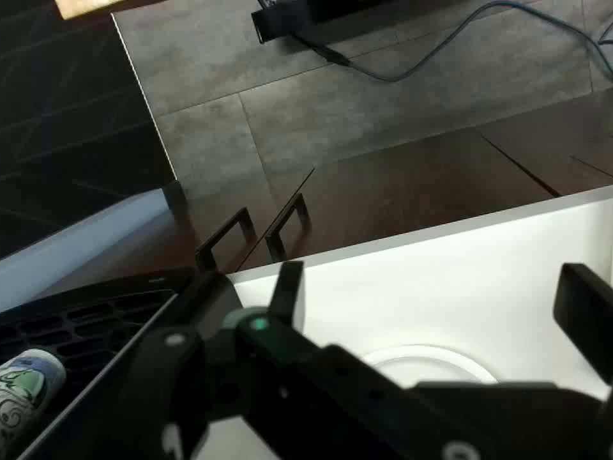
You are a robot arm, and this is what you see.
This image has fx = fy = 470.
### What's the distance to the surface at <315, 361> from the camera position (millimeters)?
It's 93 millimeters away.

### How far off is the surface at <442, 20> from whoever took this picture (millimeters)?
Around 1186 millimeters.

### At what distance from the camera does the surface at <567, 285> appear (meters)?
It's about 0.146 meters away.

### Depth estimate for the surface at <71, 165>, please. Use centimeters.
Somewhere near 138.2 centimeters.

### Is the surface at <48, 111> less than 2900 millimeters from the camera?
yes

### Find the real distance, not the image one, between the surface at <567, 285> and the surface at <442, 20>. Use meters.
Roughly 1.209 meters.

